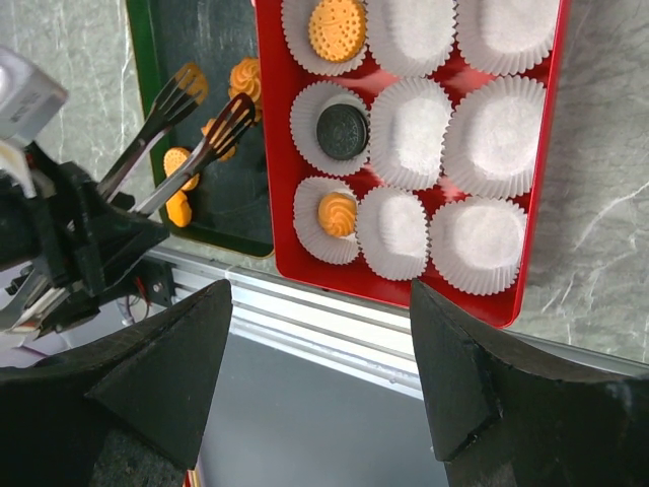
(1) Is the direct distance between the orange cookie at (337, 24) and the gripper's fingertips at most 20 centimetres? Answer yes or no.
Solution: no
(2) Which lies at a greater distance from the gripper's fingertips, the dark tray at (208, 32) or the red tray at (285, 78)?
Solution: the dark tray
